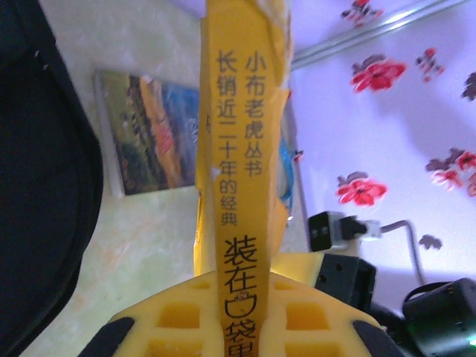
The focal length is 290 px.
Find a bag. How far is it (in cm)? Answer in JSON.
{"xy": [50, 152], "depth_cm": 23.3}
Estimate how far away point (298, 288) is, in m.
0.077
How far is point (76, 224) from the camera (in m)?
0.227
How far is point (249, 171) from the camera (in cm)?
5.8
